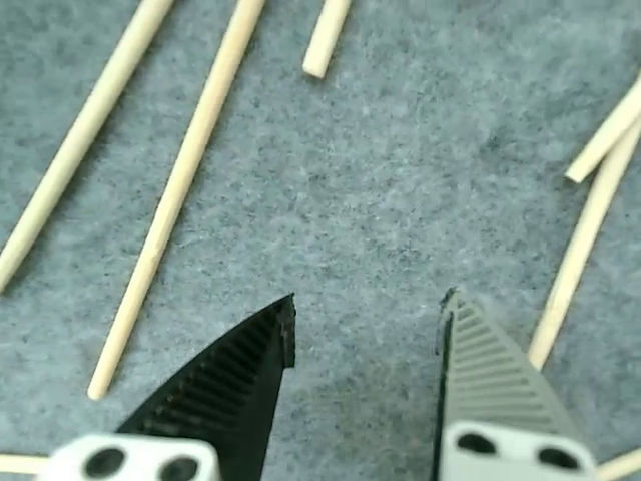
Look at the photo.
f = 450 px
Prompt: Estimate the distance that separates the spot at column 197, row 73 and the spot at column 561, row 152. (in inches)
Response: 3.8

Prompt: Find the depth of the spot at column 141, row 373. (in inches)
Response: 5.8

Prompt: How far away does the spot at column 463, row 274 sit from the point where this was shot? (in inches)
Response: 5.2

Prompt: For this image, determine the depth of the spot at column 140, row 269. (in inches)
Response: 5.2

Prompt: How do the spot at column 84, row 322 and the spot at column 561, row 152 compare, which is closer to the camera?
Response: spot at column 561, row 152

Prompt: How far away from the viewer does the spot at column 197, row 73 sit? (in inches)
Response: 4.5

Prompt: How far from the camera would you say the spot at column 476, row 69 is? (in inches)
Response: 4.5

